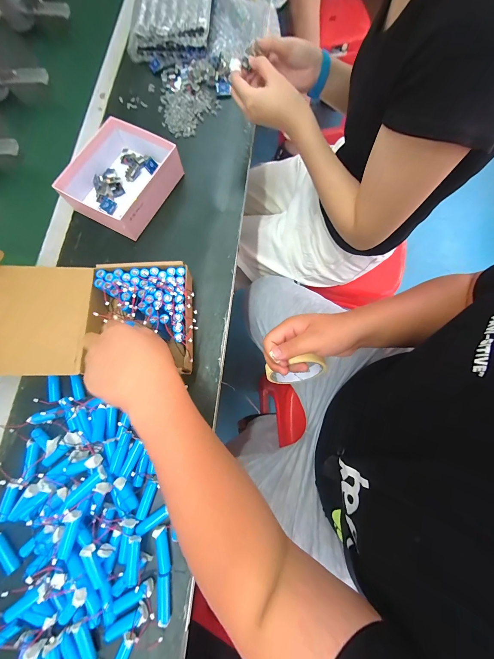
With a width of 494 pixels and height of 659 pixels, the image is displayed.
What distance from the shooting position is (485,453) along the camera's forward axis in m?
0.19

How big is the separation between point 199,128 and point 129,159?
5.94 inches

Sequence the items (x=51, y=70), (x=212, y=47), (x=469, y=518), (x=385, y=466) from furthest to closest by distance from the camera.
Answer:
1. (x=51, y=70)
2. (x=212, y=47)
3. (x=385, y=466)
4. (x=469, y=518)

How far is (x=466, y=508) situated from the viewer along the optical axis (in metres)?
0.18

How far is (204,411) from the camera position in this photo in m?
0.39

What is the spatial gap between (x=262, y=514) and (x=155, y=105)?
726 millimetres

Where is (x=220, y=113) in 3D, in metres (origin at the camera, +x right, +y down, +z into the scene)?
(-0.054, -0.432, 0.522)

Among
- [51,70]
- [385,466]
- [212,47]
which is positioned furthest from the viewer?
[51,70]

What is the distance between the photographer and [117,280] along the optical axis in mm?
384

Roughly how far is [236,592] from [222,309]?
0.33m

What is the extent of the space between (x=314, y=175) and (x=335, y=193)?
5.1cm

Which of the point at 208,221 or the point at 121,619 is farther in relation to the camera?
the point at 208,221

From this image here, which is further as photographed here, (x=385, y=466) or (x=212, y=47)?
(x=212, y=47)

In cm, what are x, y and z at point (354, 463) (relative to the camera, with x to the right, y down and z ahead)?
(13.2, 16.4, 32.1)

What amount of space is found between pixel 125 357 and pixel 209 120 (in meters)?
0.51

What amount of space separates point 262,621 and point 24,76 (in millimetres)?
933

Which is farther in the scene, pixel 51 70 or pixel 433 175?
pixel 51 70

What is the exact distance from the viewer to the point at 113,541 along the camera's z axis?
341 mm

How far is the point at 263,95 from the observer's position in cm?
38.6

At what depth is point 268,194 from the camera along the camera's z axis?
28.37 inches

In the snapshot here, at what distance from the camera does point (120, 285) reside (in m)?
0.38

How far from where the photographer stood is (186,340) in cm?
36.4

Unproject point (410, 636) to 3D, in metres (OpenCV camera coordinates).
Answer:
(0.108, 0.203, 0.173)
